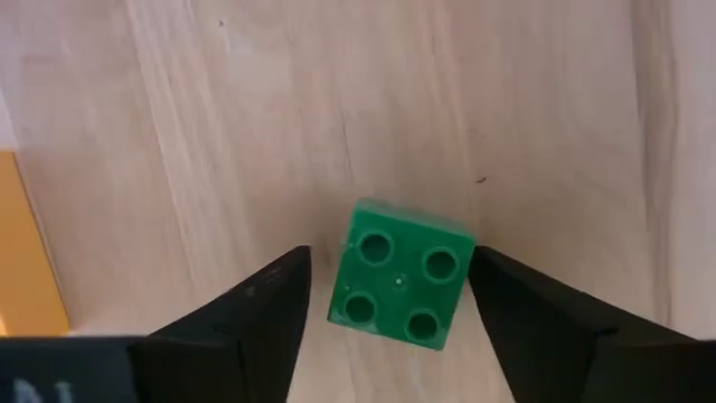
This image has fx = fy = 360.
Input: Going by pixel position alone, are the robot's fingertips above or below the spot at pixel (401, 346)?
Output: Above
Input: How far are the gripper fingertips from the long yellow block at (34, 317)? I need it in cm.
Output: 12.9 centimeters
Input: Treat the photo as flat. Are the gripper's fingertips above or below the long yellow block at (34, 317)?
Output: Above
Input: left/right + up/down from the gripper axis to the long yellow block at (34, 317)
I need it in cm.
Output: 12.6 centimeters to the left and 2.5 centimeters down
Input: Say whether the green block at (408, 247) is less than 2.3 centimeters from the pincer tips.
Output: Yes
